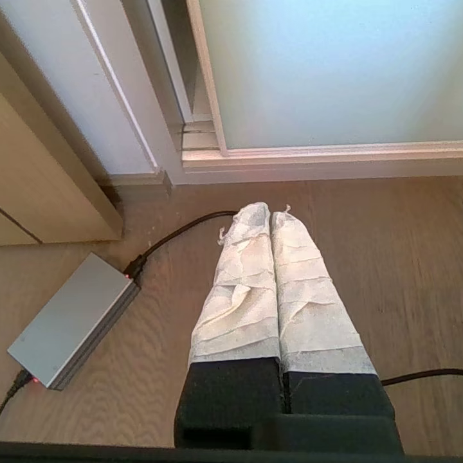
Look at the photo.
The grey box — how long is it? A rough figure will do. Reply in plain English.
Taking its longest dimension, the grey box measures about 8 in.
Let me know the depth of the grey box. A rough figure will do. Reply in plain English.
The grey box has a depth from the camera of 26 in.
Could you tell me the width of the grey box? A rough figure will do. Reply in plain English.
From the image, the width of the grey box is estimated at 4 in.
